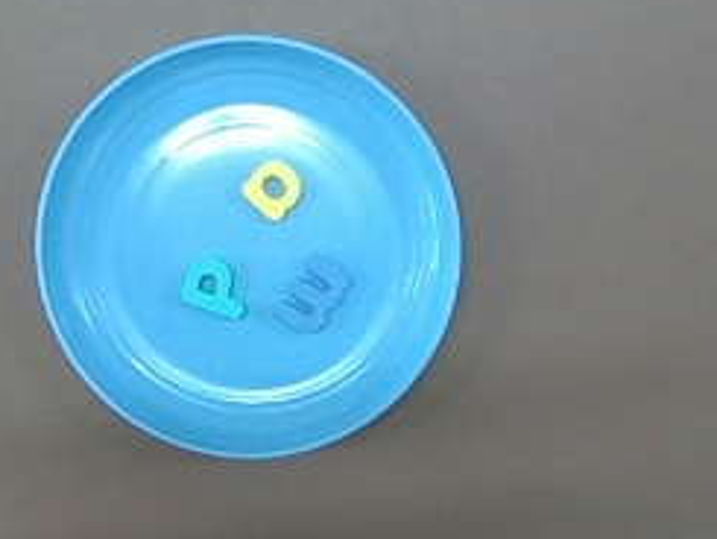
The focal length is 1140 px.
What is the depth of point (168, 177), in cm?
54.1
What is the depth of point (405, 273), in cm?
54.3
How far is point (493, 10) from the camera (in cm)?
53.9
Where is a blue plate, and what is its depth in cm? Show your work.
Pixel: (250, 227)
Endpoints: (39, 246), (460, 246)
Apparent span = 460 - 39 = 421 px
Actual span ≈ 19.6 cm
Depth = focal length · actual span / apparent span = 1140 · 19.6 / 421 = 53.1 cm
